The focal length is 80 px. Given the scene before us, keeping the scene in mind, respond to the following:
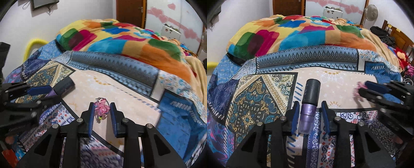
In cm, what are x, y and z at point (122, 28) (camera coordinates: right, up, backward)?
(15.3, 41.1, -45.1)

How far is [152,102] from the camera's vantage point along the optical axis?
0.463 ft

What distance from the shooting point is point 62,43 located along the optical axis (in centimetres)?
44.2

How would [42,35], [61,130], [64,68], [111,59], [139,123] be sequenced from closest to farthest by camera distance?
[61,130]
[139,123]
[64,68]
[111,59]
[42,35]

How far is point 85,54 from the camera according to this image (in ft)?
1.123

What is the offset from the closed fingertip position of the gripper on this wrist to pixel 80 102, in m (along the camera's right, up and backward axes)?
(-0.043, 0.002, -0.027)

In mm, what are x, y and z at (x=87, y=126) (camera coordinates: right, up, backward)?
(-14, -42, -73)

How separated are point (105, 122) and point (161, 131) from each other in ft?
0.379

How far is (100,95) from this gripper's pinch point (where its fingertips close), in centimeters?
3.9

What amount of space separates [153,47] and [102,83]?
0.205 meters

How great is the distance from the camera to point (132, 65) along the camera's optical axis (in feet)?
0.728

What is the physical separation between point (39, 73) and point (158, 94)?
40.3 centimetres

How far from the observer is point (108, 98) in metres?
0.157

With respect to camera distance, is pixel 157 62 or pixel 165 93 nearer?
pixel 165 93

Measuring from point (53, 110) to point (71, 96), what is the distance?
5.4 centimetres

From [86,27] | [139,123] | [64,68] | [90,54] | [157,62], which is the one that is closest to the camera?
[139,123]

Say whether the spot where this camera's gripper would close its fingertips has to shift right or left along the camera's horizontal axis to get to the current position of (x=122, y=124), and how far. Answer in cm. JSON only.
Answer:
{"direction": "right", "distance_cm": 2.1}

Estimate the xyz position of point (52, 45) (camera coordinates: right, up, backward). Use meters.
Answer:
(-0.359, 0.291, -0.451)

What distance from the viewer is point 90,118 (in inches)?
3.35

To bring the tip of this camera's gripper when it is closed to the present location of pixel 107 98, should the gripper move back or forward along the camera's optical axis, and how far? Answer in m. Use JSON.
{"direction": "forward", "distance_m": 0.029}

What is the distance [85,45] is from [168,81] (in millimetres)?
398

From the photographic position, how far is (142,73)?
208 mm

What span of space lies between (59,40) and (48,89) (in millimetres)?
477

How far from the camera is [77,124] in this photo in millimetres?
72

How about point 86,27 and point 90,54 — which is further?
point 86,27

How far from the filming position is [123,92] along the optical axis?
16.3 cm
